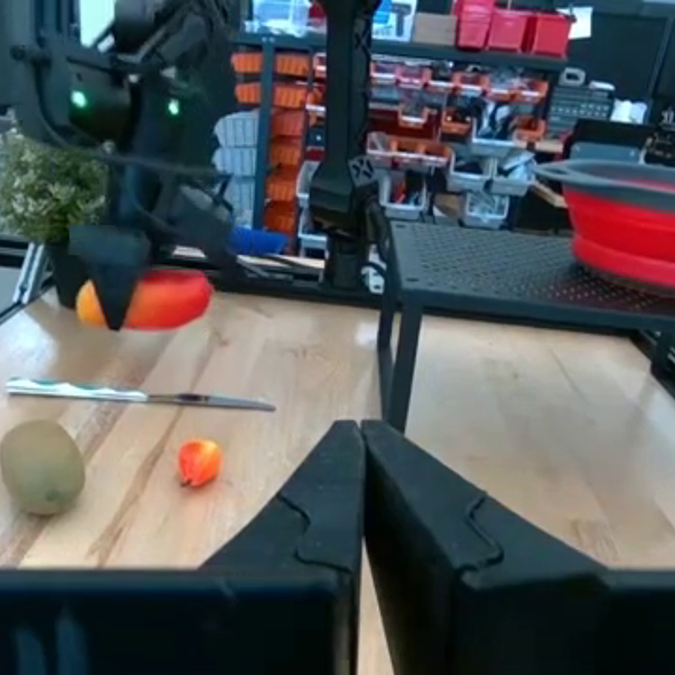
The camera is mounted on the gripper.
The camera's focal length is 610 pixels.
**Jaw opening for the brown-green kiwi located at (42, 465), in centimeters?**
Approximately 4.9 cm.

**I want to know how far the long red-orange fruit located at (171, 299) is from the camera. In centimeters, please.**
Approximately 52.4 cm.

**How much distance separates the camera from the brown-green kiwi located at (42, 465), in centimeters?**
Approximately 37.1 cm.

